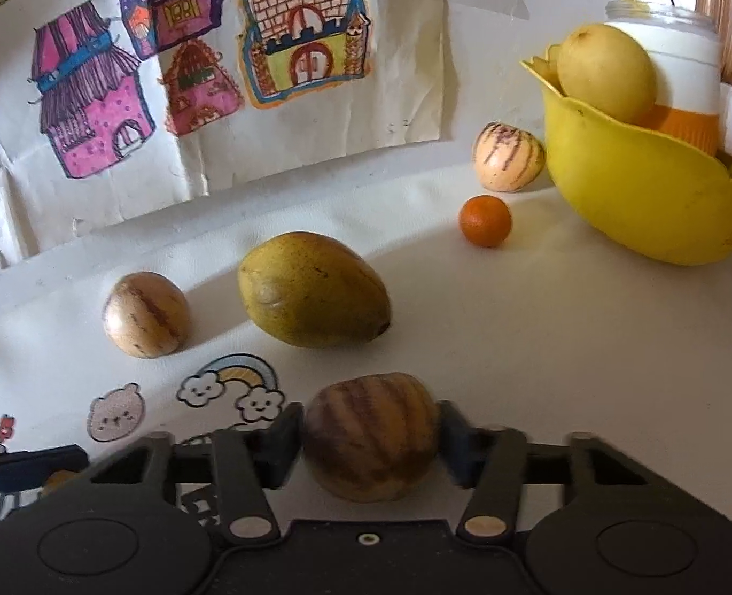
Guess how far the point at (189, 273) is from the lens. -> ~9.6 inches
From the camera, how far is the point at (344, 300)? -> ~6.7 inches
How much distance lies between the point at (344, 300) and the point at (138, 217), point to point? -> ~7.0 inches
How far does the camera sit from the point at (406, 247)? -> ~9.6 inches
What's the distance from my viewpoint to the point at (322, 40)? -> ~8.3 inches
